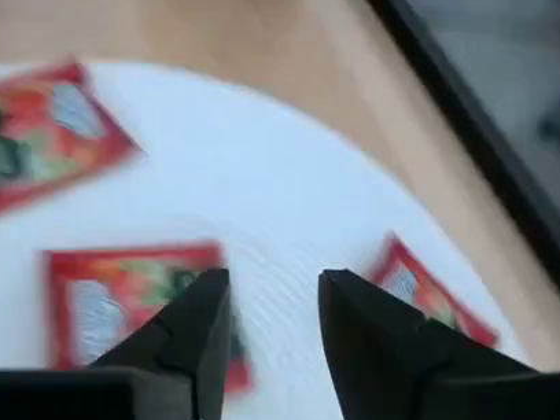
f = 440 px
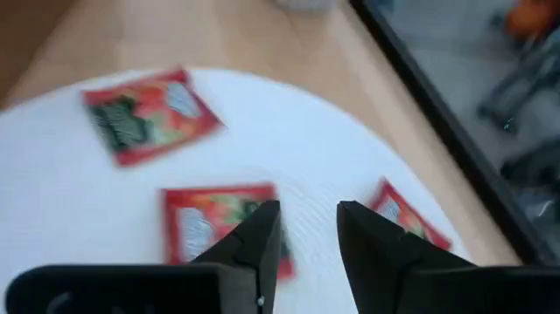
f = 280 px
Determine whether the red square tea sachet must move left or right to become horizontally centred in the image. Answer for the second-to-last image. right
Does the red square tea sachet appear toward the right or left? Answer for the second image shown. left
